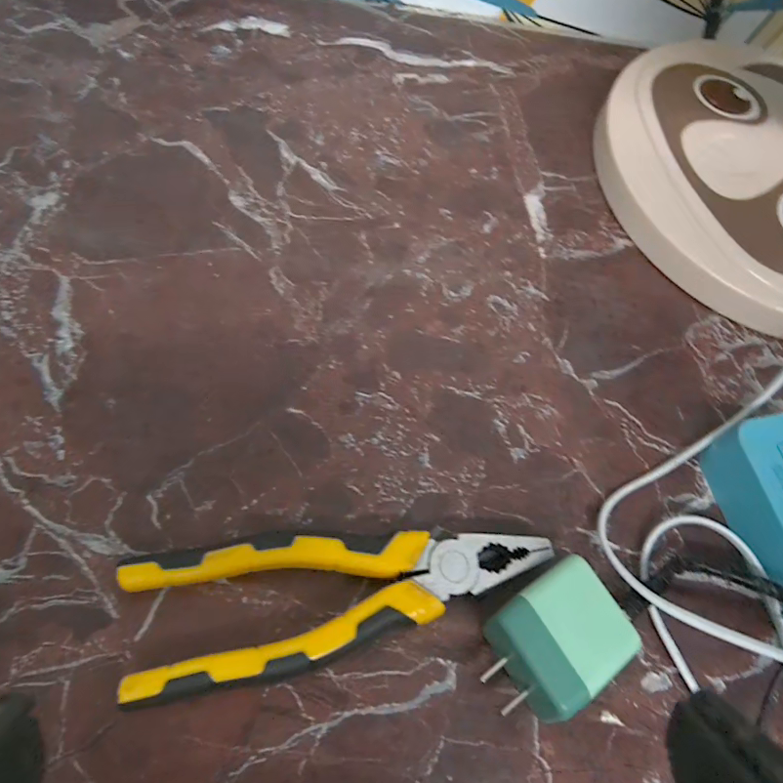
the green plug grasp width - 5 centimetres.
